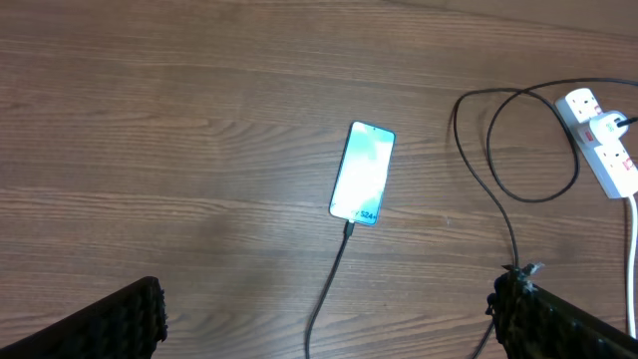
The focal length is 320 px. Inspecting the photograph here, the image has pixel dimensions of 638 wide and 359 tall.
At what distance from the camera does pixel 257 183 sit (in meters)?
0.494

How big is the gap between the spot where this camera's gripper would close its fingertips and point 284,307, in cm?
40.7

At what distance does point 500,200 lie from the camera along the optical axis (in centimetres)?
55.0

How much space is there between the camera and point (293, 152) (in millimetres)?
511

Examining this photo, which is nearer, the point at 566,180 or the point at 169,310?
the point at 169,310

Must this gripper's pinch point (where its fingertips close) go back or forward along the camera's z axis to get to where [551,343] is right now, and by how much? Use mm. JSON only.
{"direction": "back", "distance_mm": 20}

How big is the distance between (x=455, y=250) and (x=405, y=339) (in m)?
0.159

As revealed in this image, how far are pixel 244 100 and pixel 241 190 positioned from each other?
0.477ft

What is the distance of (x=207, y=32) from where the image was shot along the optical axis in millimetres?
525

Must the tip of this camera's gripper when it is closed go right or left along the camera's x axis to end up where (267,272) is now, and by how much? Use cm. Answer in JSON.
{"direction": "left", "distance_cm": 7.5}

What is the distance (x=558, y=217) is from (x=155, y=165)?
0.672 metres

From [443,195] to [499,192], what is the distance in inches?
4.17

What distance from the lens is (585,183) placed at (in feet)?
1.907

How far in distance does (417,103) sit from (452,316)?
0.353 metres

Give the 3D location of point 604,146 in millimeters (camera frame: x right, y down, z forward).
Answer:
(506, -60, 570)

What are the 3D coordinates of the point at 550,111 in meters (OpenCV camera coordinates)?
(0.430, -0.128, 0.598)

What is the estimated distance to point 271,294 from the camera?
470mm

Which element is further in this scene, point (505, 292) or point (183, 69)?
point (183, 69)

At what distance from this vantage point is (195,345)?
44.4 centimetres

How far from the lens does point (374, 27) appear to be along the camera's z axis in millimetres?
572

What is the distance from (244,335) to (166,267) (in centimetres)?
14.6

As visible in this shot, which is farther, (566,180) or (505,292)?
(566,180)

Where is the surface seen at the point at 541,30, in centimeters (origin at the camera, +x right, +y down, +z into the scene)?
(43.4, -29.2, 62.7)

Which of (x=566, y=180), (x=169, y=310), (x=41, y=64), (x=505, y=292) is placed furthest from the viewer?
(x=566, y=180)

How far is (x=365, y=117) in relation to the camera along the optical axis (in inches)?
21.25

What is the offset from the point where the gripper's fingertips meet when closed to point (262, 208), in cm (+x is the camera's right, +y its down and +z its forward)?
(-8.5, 1.0, 39.4)

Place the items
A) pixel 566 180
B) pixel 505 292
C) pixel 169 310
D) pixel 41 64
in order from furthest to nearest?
pixel 566 180 > pixel 41 64 > pixel 169 310 > pixel 505 292
